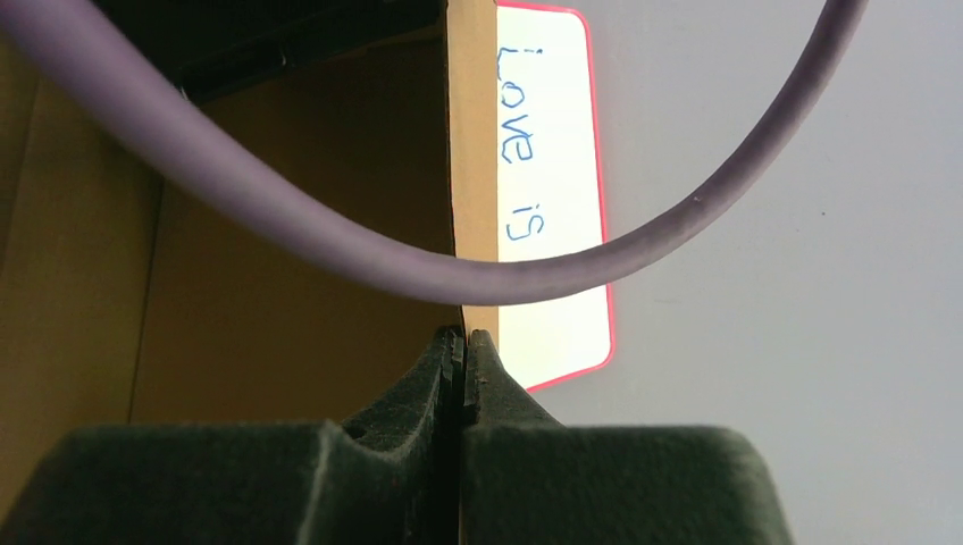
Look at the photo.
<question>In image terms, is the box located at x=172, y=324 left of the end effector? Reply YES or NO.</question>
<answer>YES</answer>
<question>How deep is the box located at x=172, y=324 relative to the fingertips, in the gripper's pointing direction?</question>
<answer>4.1 centimeters more.</answer>
